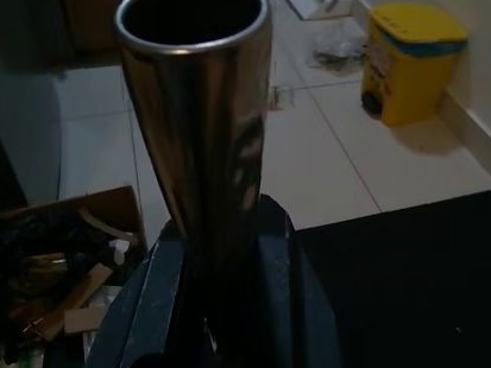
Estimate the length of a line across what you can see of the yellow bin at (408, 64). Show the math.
Actual span ≈ 22.4 cm
Opposite edges: (367, 60), (451, 69)
Span in pixels = sqrt((451 - 367)^2 + (69 - 60)^2) = 84 px
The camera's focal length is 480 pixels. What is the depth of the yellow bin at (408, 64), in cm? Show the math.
Distance from the camera = focal length * actual span / span in pixels = 480 * 22.4 / 84 = 128.0 cm
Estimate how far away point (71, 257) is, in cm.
75.7
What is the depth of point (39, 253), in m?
0.752
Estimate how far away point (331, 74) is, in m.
1.554
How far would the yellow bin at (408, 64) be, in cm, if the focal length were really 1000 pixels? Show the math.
Distance from the camera = focal length * actual span / span in pixels = 1000 * 22.4 / 84 = 266.7 cm
